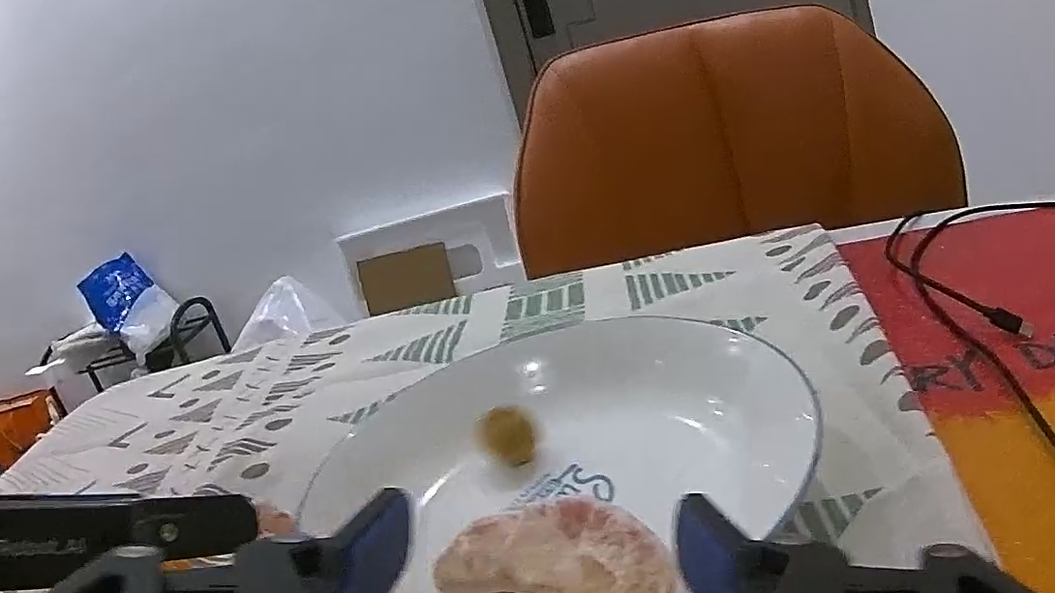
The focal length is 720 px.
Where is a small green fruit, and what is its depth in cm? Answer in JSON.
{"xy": [510, 434], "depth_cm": 31.8}
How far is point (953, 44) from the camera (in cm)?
111.0
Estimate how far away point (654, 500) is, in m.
0.277
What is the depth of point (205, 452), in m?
0.423
